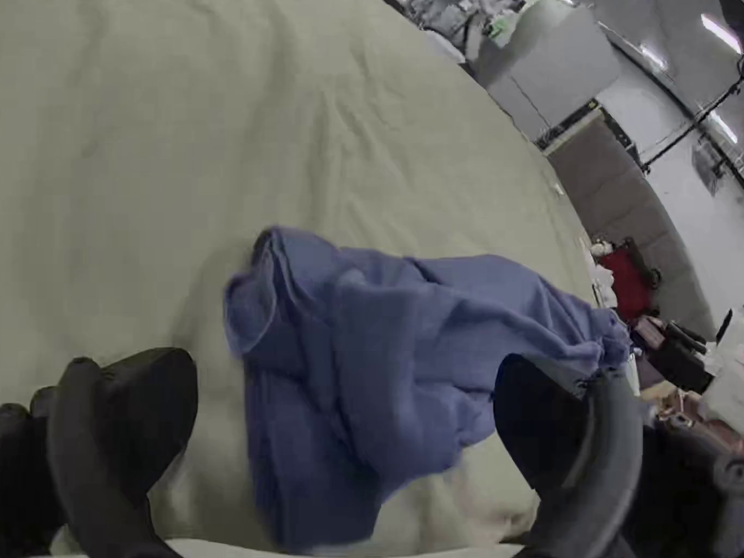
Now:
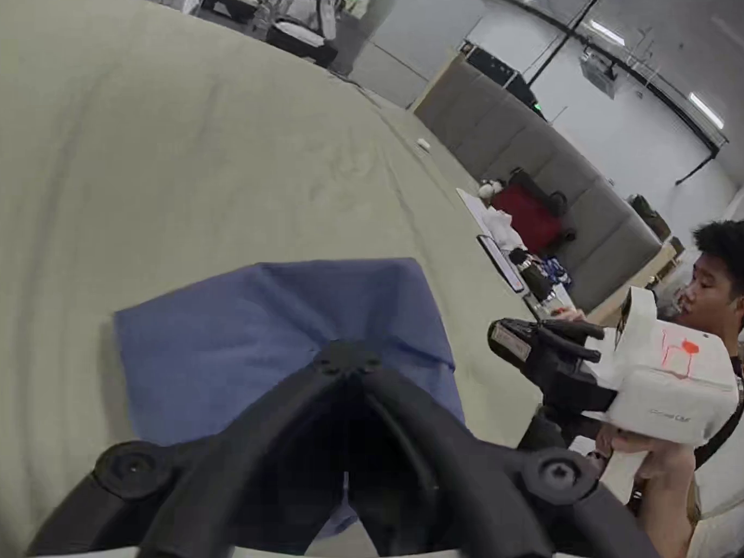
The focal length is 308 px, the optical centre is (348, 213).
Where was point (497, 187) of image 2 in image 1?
[608, 249]
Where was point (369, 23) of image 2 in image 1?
[509, 54]
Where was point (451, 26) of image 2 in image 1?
[585, 80]
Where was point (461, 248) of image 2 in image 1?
[584, 289]
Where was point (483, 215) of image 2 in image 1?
[594, 270]
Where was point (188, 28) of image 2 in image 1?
[394, 17]
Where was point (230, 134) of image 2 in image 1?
[462, 130]
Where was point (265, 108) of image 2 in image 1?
[471, 116]
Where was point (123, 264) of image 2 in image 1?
[439, 209]
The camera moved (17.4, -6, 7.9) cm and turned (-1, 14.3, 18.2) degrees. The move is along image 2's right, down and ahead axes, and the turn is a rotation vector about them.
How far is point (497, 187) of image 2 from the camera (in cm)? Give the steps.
Match in image 1: (608, 249)
Lens distortion: too large to triangulate
Depth ≈ 93.4 cm
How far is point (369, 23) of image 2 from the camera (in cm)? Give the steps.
Match in image 1: (509, 54)
Lens distortion: too large to triangulate
Depth ≈ 296.4 cm
